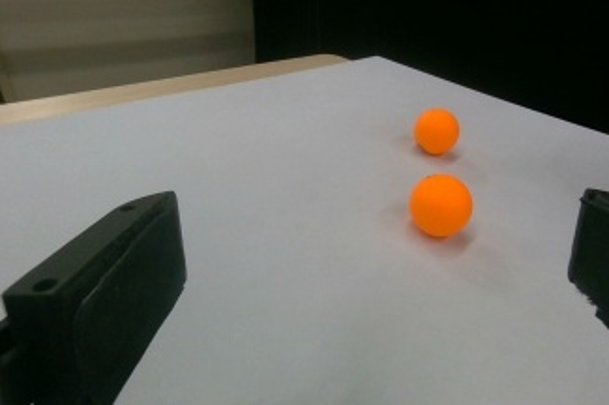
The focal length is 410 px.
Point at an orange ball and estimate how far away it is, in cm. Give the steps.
Pixel: (441, 199)
Edge pixels: (419, 184), (461, 226)
Apparent size = sqrt((461 - 419)**2 + (226 - 184)**2) = 59 px
Physical size ~ 3.6 cm
Distance = focal length * physical size / apparent size = 410 * 3.6 / 59 = 25.0 cm
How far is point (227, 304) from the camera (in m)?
0.20
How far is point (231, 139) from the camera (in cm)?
35.1
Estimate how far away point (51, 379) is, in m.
0.06
